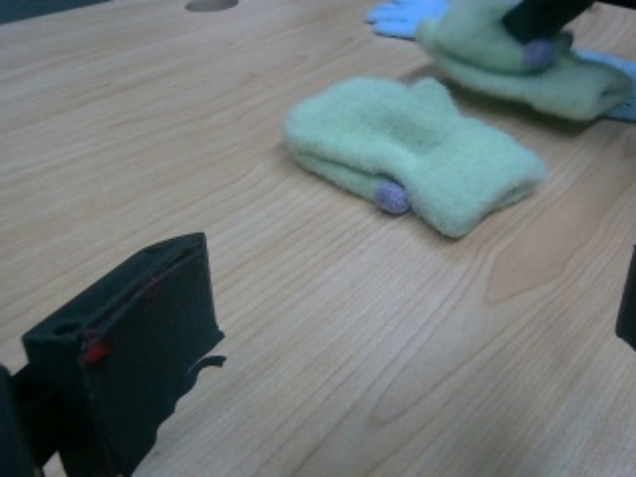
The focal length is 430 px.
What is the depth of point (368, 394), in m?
0.129
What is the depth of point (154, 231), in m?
0.181
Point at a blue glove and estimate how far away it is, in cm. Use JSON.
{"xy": [386, 20], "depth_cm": 35.0}
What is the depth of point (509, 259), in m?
0.169
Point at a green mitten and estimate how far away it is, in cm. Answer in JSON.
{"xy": [380, 134], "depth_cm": 19.7}
